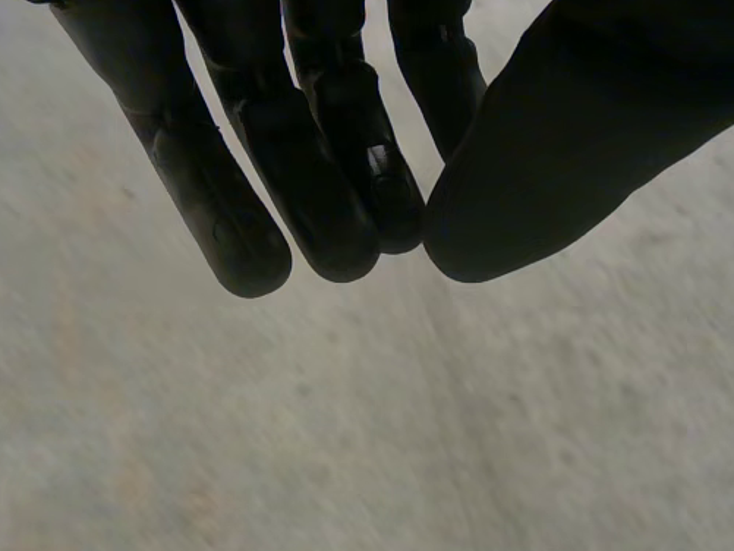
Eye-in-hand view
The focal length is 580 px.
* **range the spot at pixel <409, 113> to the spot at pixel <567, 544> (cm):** 51.5
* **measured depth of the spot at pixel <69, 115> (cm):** 66.8
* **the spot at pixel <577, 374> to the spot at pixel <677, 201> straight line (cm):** 27.7
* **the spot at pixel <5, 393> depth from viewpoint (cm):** 55.5
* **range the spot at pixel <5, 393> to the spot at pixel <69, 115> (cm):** 31.1
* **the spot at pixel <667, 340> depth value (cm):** 63.2
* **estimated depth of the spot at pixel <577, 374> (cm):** 60.8
